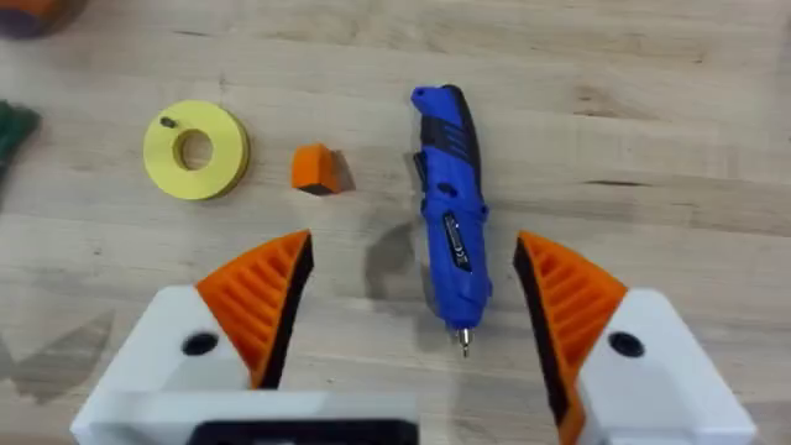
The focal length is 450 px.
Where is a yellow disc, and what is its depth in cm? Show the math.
Position in the image: (190, 116)
Edges: (143, 150), (247, 150)
Span in pixels = 247 − 143 = 104 px
Real span ≈ 9.4 cm
Distance = focal length × real span ÷ span in pixels = 450 × 9.4 ÷ 104 = 40.7 cm
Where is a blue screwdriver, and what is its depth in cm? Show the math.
Position in the image: (454, 210)
Edges: (437, 87), (472, 331)
Span in pixels = √((472 − 437)² + (331 − 87)²) = 246 px
Real span ≈ 20.7 cm
Distance = focal length × real span ÷ span in pixels = 450 × 20.7 ÷ 246 = 37.9 cm
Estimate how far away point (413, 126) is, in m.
0.41
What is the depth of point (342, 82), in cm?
41.7
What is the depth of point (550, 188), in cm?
40.9
